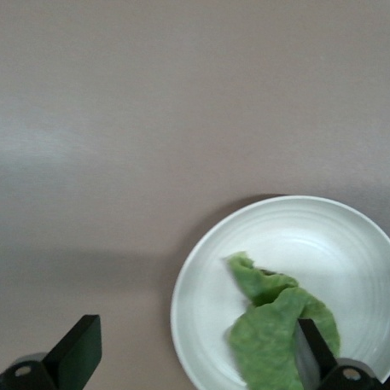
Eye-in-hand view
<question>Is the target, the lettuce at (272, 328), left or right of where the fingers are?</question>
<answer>Relative to the end effector, the lettuce at (272, 328) falls on the right.</answer>
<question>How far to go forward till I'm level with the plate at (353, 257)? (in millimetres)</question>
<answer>Ignoring sideways offset, the plate at (353, 257) is ahead of the fingertips along the gripper's axis by 118 millimetres.</answer>
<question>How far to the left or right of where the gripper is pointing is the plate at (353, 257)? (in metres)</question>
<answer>The left/right gap between the gripper fingers and the plate at (353, 257) measures 0.124 metres to the right.</answer>
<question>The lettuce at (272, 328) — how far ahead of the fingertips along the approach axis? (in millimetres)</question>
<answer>Ignoring sideways offset, the lettuce at (272, 328) is ahead of the fingertips along the gripper's axis by 101 millimetres.</answer>
